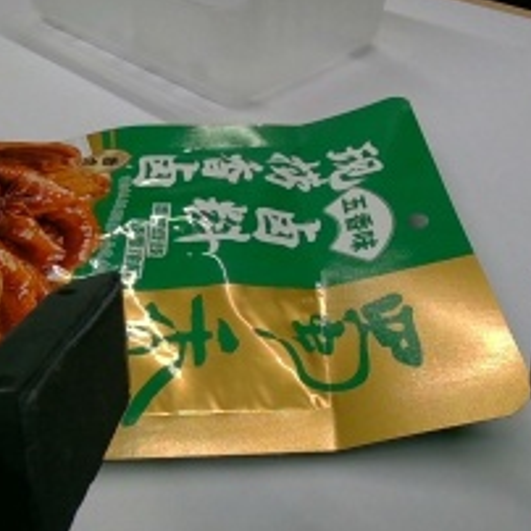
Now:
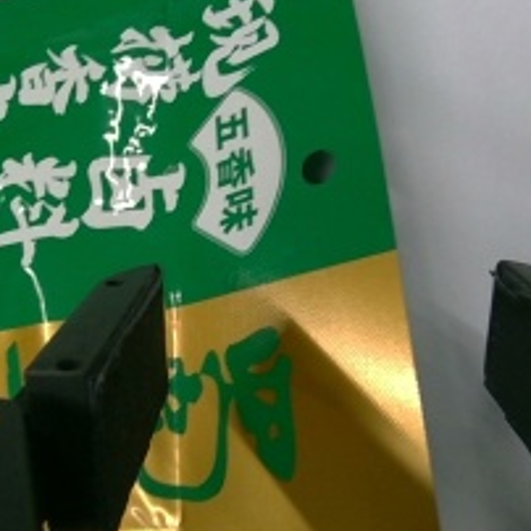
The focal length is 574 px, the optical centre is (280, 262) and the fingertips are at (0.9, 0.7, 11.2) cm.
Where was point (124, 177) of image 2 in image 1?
[278, 220]
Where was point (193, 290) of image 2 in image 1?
[334, 278]
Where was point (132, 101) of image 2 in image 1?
[281, 186]
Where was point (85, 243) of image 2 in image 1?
[254, 247]
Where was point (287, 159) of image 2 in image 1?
[396, 218]
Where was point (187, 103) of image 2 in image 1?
[319, 192]
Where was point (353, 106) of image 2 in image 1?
[436, 197]
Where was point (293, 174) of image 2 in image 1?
[400, 225]
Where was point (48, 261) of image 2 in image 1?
[229, 252]
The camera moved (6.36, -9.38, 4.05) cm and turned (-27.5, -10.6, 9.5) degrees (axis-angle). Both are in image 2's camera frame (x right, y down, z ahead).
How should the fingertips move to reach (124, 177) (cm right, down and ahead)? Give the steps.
Match in image 1: (278, 220)
Lens distortion: small
With the camera's turn undone = (278, 220) rotated by (27.5, 10.6, -9.5) degrees = (362, -104)
Disparity in y = -104 − 177 = -281 px
Pixels from centre = -104 − 262 = -366 px
Depth = (focal length × move down − pixels from centre × move ahead) ÷ disparity = (574 × (-9.38) − (-366) × 4.05) ÷ (-281) = (-5384.12 − (-1482.3)) ÷ (-281) = -3901.82 ÷ (-281) = 13.9 cm
Right of the camera = (x − centre x) × depth ÷ focal length = (124 − 280) × 13.9 ÷ 574 = -3.8 cm
Down from the camera = (y − centre y) × depth ÷ focal length = (177 − 262) × 13.9 ÷ 574 = -2.1 cm
From the fingertips = (right, down, depth) − fingertips = (-3.8, -2.1, 13.9) − (0.9, 0.7, 11.2) = (-4.7, -2.8, 2.7) cm
Is that point where the fingertips would close? no
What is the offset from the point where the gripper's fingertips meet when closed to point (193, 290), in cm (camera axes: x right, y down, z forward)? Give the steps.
Match in image 1: (334, 278)
Lens distortion: small
With the camera's turn undone = (334, 278) rotated by (27.5, 10.6, -9.5) degrees = (436, -43)
Disparity in y = -43 − 290 = -333 px
Pixels from centre = -43 − 262 = -305 px
Depth = (focal length × move down − pixels from centre × move ahead) ÷ disparity = (574 × (-9.38) − (-305) × 4.05) ÷ (-333) = (-5384.12 − (-1235.25)) ÷ (-333) = -4148.87 ÷ (-333) = 12.5 cm
Right of the camera = (x − centre x) × depth ÷ focal length = (193 − 280) × 12.5 ÷ 574 = -1.9 cm
Down from the camera = (y − centre y) × depth ÷ focal length = (290 − 262) × 12.5 ÷ 574 = 0.6 cm
From the fingertips = (right, down, depth) − fingertips = (-1.9, 0.6, 12.5) − (0.9, 0.7, 11.2) = (-2.8, -0.1, 1.3) cm
Is that point where the fingertips would close? maybe
